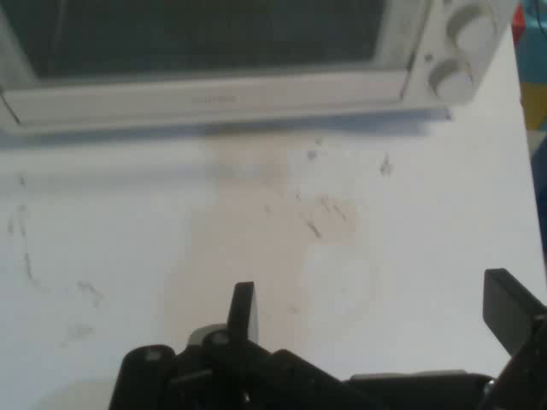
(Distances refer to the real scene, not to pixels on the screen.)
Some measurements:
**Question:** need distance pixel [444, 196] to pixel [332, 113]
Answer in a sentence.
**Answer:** Measured point to point, pixel [444, 196] and pixel [332, 113] are 0.139 m apart.

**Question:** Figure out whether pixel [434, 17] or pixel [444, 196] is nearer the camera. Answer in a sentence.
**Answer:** Of pixel [444, 196] and pixel [434, 17], the shallower in depth is pixel [434, 17].

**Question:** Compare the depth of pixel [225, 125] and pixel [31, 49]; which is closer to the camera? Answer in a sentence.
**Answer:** In this photo, of pixel [225, 125] and pixel [31, 49], the one closer to the camera is pixel [31, 49].

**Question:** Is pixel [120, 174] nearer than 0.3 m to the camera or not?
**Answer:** Nope.

